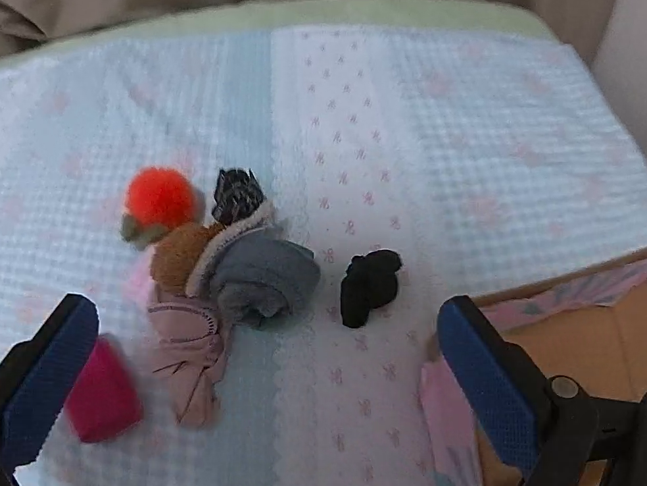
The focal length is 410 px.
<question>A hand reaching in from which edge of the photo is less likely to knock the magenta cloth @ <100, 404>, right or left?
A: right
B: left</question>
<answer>A</answer>
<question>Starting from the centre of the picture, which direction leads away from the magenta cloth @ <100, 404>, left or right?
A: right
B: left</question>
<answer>A</answer>
